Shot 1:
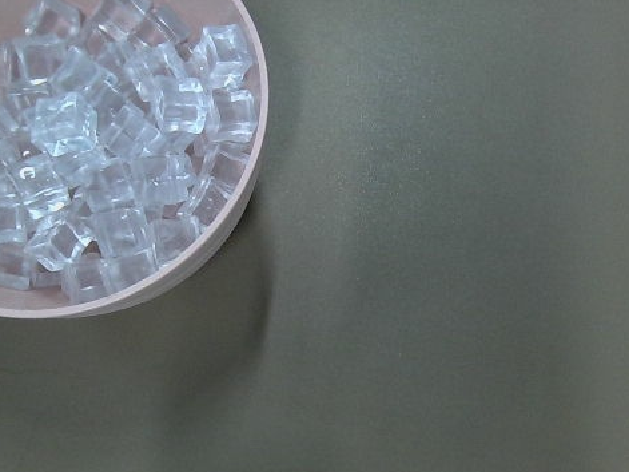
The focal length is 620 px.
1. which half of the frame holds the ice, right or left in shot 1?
Left.
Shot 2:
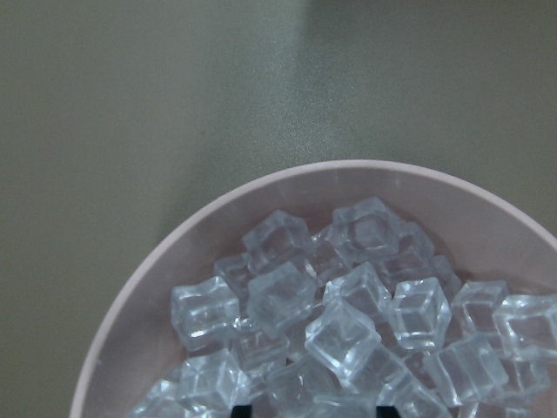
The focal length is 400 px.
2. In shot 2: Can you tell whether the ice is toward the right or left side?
Right.
